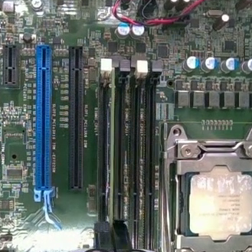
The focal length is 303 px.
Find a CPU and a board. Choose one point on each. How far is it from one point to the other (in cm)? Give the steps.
CPU: pixel (222, 204), depth ~ 19.9 cm
Board: pixel (6, 155), depth ~ 19.6 cm
Difference across the image ~ 14.6 cm
Depth difference = 19.9 - 19.6 = 0.3 cm
Total distance = sqrt(difference across the image**2 + depth difference**2) = sqrt(14.6**2 + 0.3**2) = 14.6 cm
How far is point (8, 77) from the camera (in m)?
0.187
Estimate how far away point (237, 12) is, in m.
0.205
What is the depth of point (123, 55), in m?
0.201
